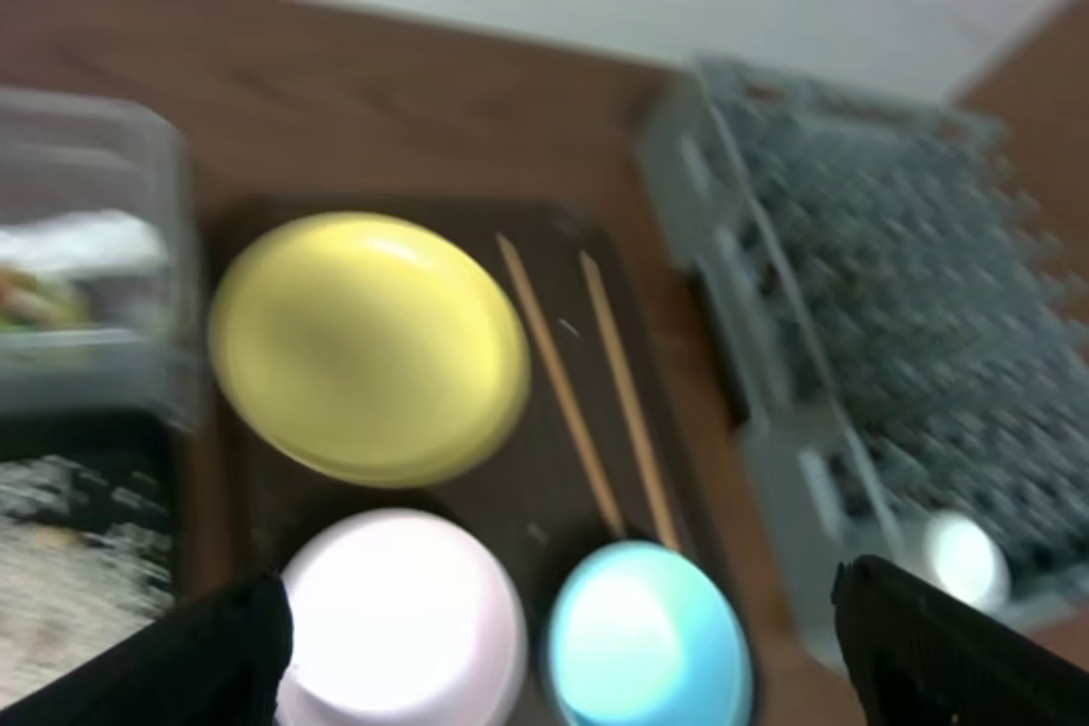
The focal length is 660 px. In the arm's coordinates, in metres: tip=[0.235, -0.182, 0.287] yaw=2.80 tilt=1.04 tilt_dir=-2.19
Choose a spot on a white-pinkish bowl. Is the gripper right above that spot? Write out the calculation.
White-pinkish bowl: pixel (402, 593)
Where the gripper would land: (314, 693)
Offset right in the picture ≈ 0.037 m
Offset up in the picture ≈ 0.050 m
Picture right, in the arm's axes = (cos(yaw), sin(yaw)) = (cos(2.80), sin(2.80)) = (-0.942, 0.335)
Picture up, in the arm's axes = (-sin(yaw), cos(yaw)) = (-0.335, -0.942)
Move = offset right · picture right + offset up · picture up = 0.037 · (-0.942, 0.335) + 0.050 · (-0.335, -0.942) = (-0.052, -0.035) m
Target = tip + move = (0.235, -0.182) + (-0.052, -0.035) = (0.183, -0.217) m
Distance to move = √((-0.052)² + (-0.035)²) = 0.063 m
Lined up (within 0.02 m)? 0.063 ≥ 0.02, so no
